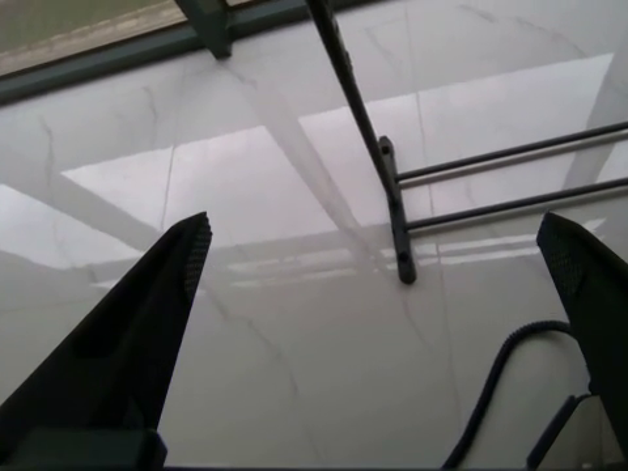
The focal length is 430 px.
| closer one (the spot at column 461, row 200, the spot at column 42, row 50) | the spot at column 461, row 200 |
| lens-to-spot at column 425, row 295 distance | 0.97 m |
| nearer of the spot at column 178, row 92 and the spot at column 483, row 45 | the spot at column 483, row 45 |
